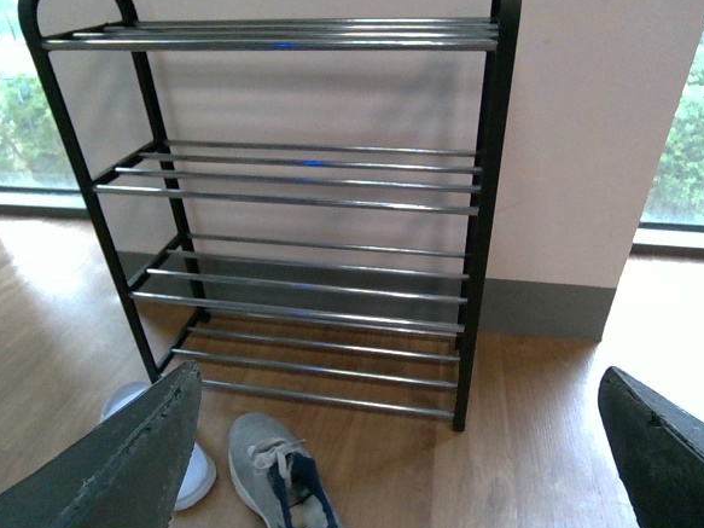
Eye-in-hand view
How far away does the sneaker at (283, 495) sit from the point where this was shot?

The sneaker at (283, 495) sits 597 mm from the camera.

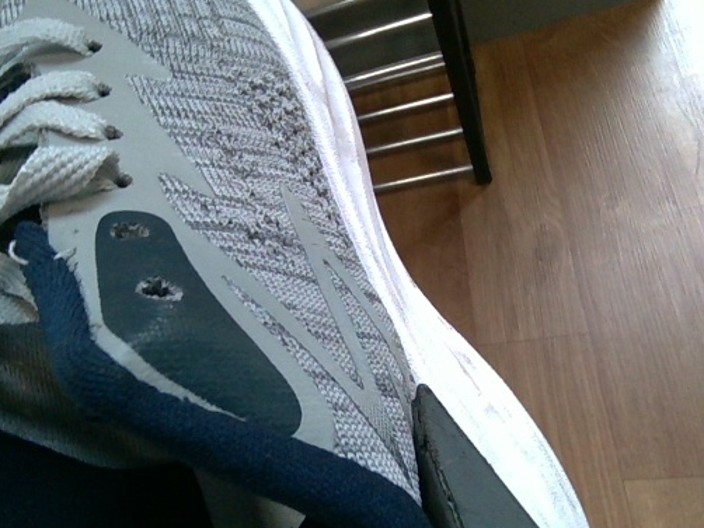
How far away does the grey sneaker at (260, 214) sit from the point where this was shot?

The grey sneaker at (260, 214) sits 93 mm from the camera.

